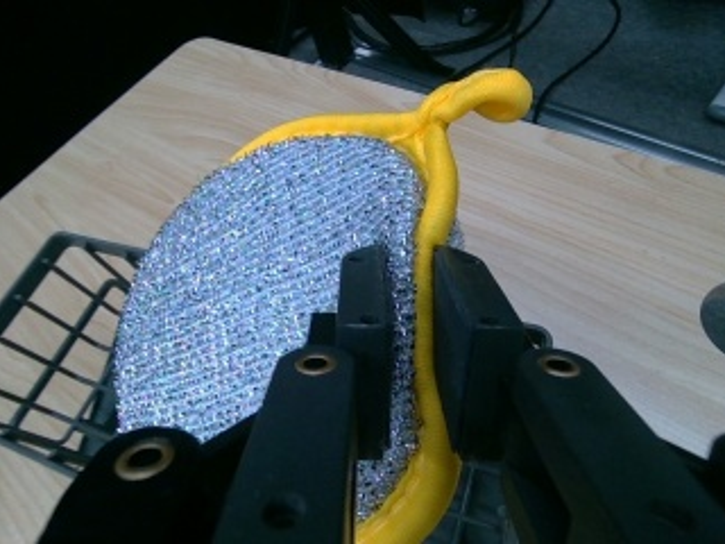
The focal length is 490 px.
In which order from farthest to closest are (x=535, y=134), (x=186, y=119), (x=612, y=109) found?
(x=612, y=109) > (x=186, y=119) > (x=535, y=134)

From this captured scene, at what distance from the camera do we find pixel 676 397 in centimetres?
22.5

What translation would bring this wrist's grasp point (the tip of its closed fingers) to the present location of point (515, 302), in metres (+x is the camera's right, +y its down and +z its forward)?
(0.074, 0.010, 0.158)

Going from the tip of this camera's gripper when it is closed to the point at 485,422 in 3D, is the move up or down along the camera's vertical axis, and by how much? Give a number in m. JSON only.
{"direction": "down", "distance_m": 0.018}

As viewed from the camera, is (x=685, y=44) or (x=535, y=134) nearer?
(x=535, y=134)

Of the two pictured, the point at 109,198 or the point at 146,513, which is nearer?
the point at 146,513

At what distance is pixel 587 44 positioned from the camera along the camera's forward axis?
4.449ft

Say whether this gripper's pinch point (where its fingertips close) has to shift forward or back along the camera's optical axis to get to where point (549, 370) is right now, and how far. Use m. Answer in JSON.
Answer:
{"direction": "back", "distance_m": 0.042}

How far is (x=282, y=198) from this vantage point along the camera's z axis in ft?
0.433

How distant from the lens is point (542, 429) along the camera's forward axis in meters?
0.063

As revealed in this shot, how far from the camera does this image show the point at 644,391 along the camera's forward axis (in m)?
0.230

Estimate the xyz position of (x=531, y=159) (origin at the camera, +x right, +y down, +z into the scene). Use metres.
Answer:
(0.112, -0.074, 0.323)

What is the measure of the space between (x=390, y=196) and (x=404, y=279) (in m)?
0.024

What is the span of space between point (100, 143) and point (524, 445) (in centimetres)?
49.1

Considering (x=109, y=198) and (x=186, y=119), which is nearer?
(x=109, y=198)

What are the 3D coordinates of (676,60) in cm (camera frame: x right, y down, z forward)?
(80.5, -54.4, 124.2)

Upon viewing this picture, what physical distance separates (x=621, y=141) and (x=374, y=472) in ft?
4.154

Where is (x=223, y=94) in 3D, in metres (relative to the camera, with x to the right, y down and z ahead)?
(-0.128, -0.164, 0.454)

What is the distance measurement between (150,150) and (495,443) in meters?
0.430

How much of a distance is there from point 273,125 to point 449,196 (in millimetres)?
322

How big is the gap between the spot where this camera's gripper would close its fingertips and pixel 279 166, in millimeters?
56

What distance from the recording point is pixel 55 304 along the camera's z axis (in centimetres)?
35.7

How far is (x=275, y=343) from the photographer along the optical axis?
0.109 m

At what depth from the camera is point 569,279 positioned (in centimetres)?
27.1

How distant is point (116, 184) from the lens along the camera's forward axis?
41.7cm

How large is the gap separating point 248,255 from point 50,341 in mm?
287

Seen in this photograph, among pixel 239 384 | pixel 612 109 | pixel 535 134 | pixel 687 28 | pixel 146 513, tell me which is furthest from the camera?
pixel 687 28
